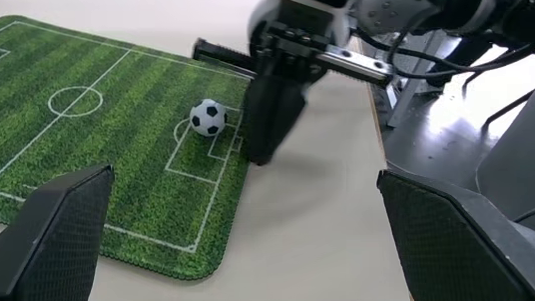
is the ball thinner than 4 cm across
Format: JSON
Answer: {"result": true}
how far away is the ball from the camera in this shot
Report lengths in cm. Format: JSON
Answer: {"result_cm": 23.9}
